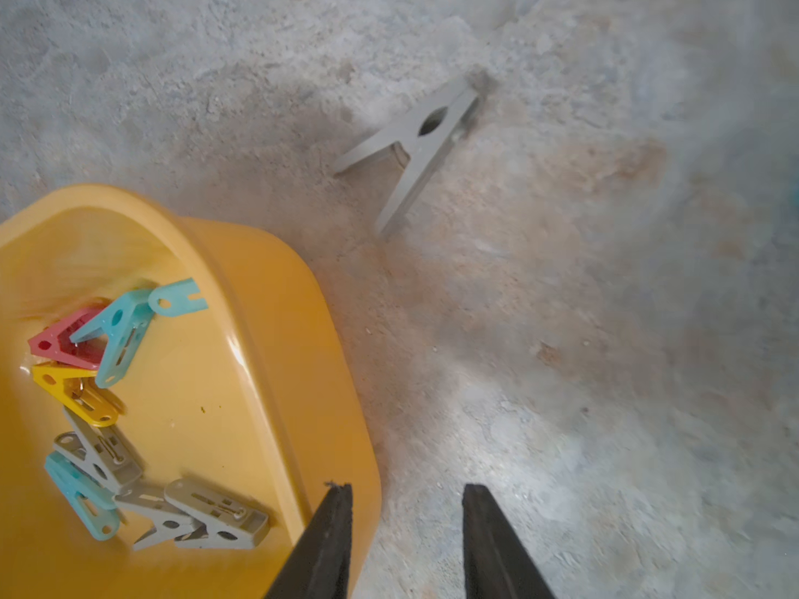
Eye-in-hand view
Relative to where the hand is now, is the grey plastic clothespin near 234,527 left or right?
Left.
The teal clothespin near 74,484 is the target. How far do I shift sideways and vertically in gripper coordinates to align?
18.1 cm left, then 8.9 cm down.
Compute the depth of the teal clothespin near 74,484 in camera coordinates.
19.8 cm.
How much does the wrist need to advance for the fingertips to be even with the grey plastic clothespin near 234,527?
4.4 cm.
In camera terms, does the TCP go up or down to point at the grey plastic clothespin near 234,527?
Down.
